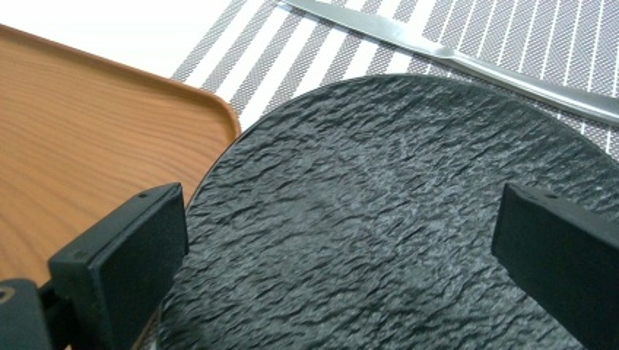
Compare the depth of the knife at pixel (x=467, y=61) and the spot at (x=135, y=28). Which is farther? the spot at (x=135, y=28)
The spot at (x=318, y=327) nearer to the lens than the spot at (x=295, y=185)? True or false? true
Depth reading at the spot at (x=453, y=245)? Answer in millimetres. 140 mm
